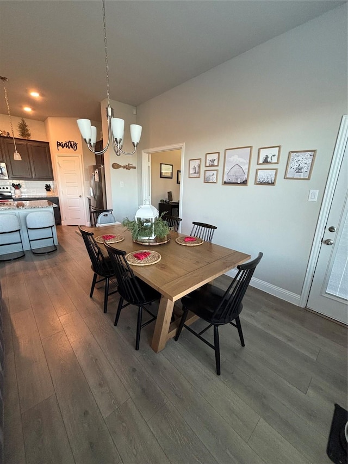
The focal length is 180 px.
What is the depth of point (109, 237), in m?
2.225
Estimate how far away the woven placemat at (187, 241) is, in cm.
218.4
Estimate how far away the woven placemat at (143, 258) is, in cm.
164.6
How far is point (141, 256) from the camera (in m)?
1.719
